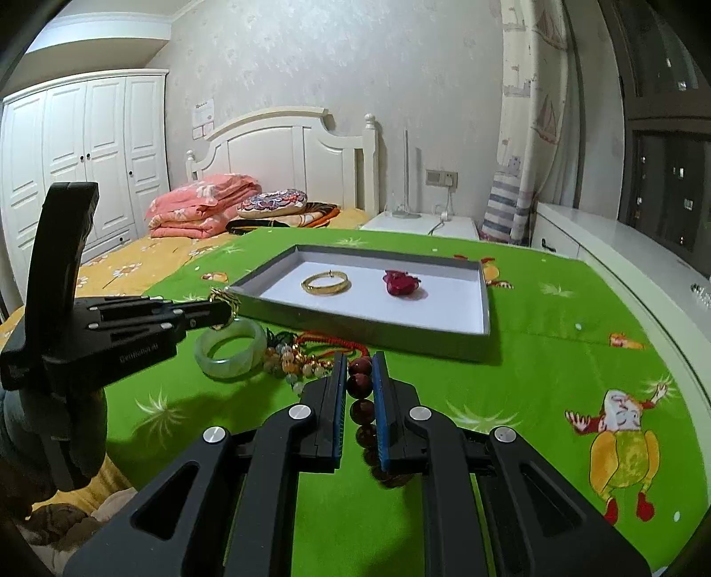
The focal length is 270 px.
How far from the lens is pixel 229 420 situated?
18.1cm

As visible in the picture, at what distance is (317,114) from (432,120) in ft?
2.097

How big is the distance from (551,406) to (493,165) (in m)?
1.395

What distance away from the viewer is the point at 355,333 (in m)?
0.257

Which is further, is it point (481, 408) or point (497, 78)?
point (497, 78)

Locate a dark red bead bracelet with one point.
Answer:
(362,400)

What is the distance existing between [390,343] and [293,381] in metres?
0.094

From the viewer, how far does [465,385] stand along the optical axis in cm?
20.7

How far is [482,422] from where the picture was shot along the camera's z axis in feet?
0.566

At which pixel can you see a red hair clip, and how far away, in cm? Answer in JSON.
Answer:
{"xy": [401, 283], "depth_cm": 32.6}

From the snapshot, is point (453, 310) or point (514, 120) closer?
point (453, 310)

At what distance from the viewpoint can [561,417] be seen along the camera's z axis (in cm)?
15.7

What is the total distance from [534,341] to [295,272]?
338mm

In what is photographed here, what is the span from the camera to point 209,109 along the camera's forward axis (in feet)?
4.992

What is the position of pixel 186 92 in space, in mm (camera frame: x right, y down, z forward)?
(-1432, -1683, 1486)

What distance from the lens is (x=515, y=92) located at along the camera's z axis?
0.776m

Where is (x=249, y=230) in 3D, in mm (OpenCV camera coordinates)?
(-523, -306, 1230)

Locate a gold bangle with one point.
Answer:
[325,283]

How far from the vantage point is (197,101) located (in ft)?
4.935

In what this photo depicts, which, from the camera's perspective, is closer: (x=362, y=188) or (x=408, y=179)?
(x=408, y=179)
